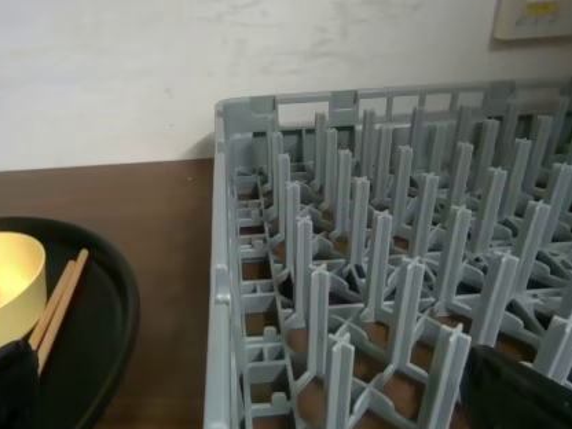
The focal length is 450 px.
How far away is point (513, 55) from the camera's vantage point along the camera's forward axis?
0.601 metres

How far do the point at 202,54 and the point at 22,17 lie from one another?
0.220m

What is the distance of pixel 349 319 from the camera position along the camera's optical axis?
0.329 metres

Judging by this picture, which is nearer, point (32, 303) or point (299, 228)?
point (299, 228)

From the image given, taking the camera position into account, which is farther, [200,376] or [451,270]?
[451,270]

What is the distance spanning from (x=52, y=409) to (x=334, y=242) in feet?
0.861

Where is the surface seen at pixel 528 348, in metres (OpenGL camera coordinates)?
(0.163, -0.090, -0.316)

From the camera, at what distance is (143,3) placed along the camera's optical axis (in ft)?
1.683

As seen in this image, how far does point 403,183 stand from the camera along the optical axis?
42.7 cm

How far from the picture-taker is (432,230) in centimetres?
42.0

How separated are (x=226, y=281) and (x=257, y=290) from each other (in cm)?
12.5

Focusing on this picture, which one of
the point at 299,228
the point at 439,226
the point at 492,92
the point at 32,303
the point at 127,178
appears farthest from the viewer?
the point at 127,178

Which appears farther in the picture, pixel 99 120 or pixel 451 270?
pixel 99 120

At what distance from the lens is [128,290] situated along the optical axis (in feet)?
1.142

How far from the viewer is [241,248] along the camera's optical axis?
401mm

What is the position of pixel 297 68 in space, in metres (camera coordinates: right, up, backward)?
(0.014, 0.189, -0.575)

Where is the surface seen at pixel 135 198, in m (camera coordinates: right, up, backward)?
(-0.182, 0.019, -0.524)

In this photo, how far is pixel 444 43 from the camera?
58.1 cm

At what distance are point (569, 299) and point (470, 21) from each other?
412 millimetres

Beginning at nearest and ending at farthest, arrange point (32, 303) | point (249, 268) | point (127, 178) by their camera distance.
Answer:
1. point (32, 303)
2. point (249, 268)
3. point (127, 178)

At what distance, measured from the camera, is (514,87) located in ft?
1.744

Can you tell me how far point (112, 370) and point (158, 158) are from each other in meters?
0.389

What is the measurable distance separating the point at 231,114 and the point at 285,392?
1.067 feet
